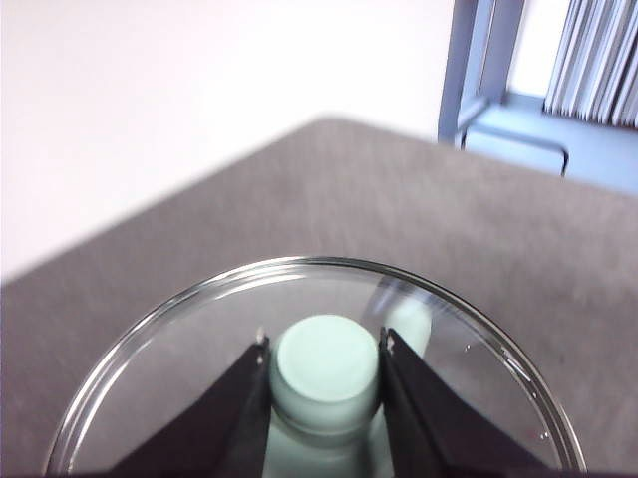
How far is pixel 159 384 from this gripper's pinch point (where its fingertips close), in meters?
0.070

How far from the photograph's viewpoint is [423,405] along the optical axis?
0.272 feet

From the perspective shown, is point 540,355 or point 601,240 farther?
point 601,240

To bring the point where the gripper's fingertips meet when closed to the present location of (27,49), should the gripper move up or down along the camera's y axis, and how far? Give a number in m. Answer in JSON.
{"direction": "up", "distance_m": 0.221}

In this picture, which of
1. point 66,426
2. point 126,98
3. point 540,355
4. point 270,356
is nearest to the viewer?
point 270,356

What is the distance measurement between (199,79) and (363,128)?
337 millimetres

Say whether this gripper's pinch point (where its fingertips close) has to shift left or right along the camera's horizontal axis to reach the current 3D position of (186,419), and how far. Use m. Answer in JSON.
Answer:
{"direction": "left", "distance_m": 0.026}

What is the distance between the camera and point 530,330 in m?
0.457

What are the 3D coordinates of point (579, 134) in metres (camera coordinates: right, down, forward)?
(1.602, -0.662, 2.880)

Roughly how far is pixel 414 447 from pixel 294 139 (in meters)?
0.772

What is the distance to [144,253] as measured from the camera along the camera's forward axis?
549 mm

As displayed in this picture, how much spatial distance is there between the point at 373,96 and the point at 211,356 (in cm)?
100.3

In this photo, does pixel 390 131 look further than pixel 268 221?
Yes

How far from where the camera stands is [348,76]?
0.959m

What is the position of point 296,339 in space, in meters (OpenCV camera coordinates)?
(-0.008, 0.025, 0.115)

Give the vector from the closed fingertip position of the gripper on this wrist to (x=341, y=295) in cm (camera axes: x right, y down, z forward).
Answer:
(0.5, -0.7, 5.9)

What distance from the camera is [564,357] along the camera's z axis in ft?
1.410

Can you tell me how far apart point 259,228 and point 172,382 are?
44.5cm

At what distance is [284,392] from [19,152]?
0.505 m

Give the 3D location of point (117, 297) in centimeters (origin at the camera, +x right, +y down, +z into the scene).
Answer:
(-22.5, 6.2, 48.8)

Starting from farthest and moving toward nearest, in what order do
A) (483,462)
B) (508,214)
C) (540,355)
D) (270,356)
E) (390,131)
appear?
(390,131) > (508,214) > (540,355) > (270,356) > (483,462)

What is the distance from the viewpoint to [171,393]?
157mm

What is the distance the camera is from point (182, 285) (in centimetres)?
50.5

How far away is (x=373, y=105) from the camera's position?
1094 millimetres

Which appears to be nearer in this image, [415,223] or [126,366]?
[126,366]

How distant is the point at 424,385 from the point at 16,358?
459 mm

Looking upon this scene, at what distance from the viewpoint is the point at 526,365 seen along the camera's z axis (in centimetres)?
15.9
